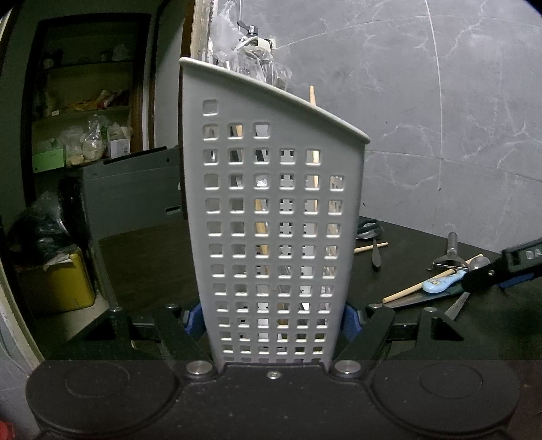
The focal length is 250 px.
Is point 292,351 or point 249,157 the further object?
point 292,351

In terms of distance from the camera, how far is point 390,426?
0.033 metres

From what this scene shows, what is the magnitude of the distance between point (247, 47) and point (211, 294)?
57.7 centimetres

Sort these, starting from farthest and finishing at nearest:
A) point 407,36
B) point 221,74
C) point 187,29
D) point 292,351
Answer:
point 187,29 > point 407,36 > point 292,351 > point 221,74

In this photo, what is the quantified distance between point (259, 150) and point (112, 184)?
983 millimetres

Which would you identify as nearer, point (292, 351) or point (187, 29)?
point (292, 351)

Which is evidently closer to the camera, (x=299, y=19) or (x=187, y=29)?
(x=299, y=19)

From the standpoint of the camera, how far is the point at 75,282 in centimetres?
110.2

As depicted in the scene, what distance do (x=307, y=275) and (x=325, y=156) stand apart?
4.3 centimetres

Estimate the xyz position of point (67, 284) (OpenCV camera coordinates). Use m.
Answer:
(-1.108, 0.312, 1.070)

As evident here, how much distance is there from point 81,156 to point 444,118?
6.282 feet

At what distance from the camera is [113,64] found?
1.289 meters

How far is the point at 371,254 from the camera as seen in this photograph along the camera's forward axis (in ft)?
1.080

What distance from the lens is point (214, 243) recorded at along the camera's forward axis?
0.292ft

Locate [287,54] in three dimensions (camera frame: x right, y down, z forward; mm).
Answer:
(50, -450, 554)

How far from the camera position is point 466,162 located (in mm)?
324

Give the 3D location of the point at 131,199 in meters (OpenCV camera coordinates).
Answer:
(-0.544, -0.113, 0.922)

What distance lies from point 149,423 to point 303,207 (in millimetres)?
75

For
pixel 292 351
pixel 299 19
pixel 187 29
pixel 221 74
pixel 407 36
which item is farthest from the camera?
pixel 187 29

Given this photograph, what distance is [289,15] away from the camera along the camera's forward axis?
1.652ft

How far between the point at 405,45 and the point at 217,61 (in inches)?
15.20

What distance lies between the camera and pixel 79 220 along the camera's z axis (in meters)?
1.070

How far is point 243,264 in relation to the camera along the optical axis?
0.091 m
